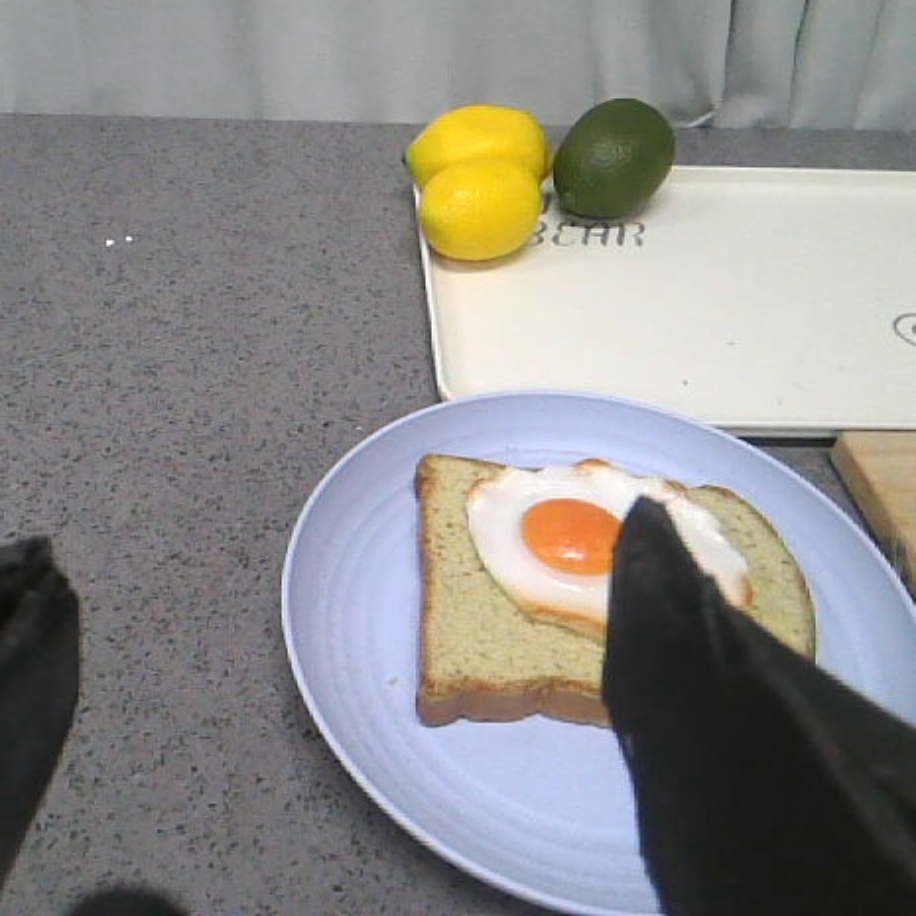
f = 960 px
Sweeping your gaze down the frame from its upper edge, which would you notice first, the bread at (495, 664) or the lemon at (477, 205)?
=> the lemon
Reading the photo row by row from the top, which of the bread at (495, 664) or the lemon at (477, 205) would you reach first?
=> the lemon
Suppose a person claims the bread at (495, 664) is farther from the lens than the lemon at (477, 205). Is that person right or wrong?
=> wrong
